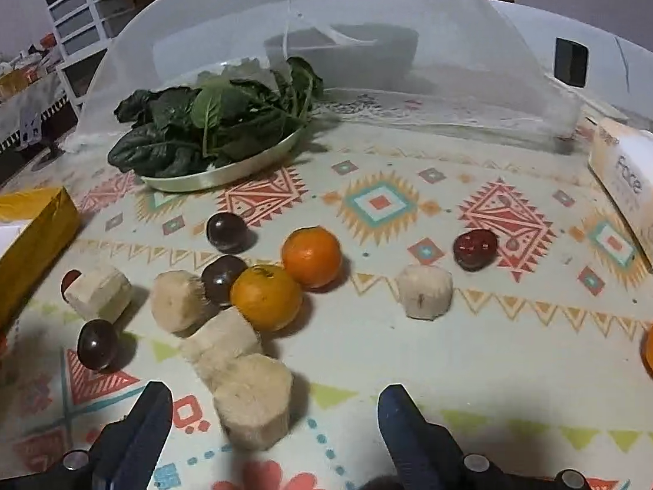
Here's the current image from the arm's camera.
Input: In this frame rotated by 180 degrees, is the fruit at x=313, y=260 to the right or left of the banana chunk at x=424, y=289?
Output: Right
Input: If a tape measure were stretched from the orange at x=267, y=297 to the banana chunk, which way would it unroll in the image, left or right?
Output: Right
